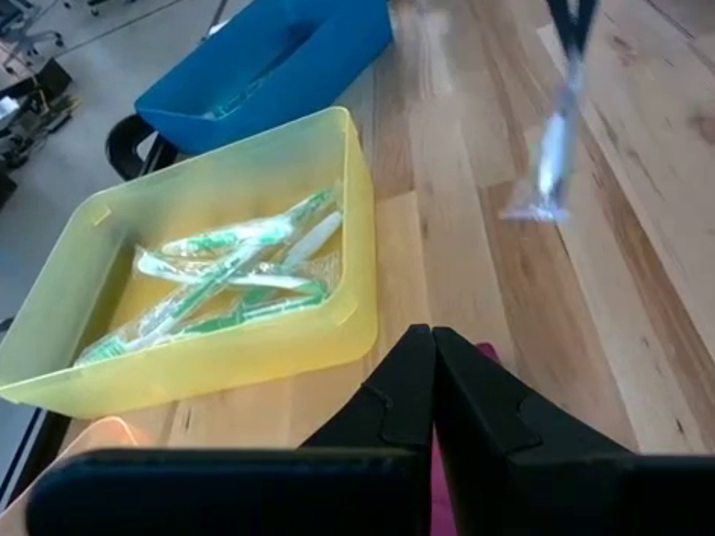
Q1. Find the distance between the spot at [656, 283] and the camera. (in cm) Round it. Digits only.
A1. 25

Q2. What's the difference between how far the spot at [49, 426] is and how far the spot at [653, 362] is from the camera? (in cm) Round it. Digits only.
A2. 14

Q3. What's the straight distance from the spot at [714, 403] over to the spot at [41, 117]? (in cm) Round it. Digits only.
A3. 438

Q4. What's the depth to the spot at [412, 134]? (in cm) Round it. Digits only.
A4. 42

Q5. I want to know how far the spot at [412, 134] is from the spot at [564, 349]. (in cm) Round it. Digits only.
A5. 24

